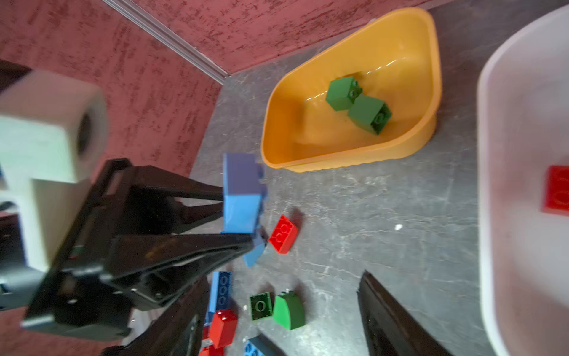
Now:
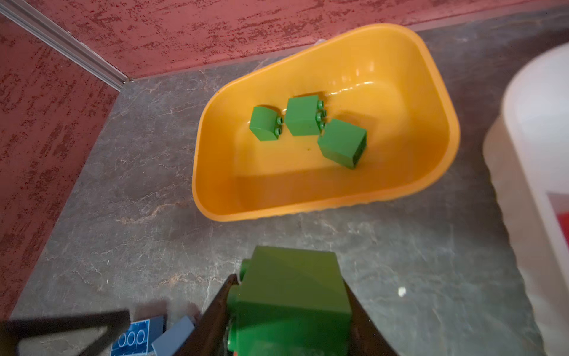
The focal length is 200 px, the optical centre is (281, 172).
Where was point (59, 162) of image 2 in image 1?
[190, 136]
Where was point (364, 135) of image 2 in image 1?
[383, 106]
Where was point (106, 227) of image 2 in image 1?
[215, 177]
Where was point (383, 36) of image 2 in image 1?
[405, 18]
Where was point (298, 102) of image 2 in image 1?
[337, 83]
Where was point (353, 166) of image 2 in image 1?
[376, 133]
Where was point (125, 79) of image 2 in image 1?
[226, 75]
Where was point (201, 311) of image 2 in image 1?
[265, 229]
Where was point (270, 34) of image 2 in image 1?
[327, 23]
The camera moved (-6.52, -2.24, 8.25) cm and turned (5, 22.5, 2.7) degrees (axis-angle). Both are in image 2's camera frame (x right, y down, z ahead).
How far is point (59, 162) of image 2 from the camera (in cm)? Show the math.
Same point in image 1: (190, 136)
Lens distortion: small
Corrected for the turn = (190, 136) rotated by (-5, -22.5, -2.7) degrees = (67, 153)
Disparity in y = 153 - 162 = -9 px, too small to triangulate
Estimated depth ≈ 47.9 cm
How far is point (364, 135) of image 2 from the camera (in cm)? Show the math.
Same point in image 1: (383, 106)
Lens distortion: small
Corrected for the turn = (383, 106) rotated by (-5, -22.5, -2.7) degrees = (293, 128)
Disparity in x = 293 - 364 = -71 px
Pixels from centre = 293 - 281 = 12 px
Depth = (focal length * move right - pixels from centre * move ahead) / disparity = (200 * (-6.52) - 12 * 8.25) / (-71) = (-1304 - 99) / (-71) = -1403 / (-71) = 19.8 cm
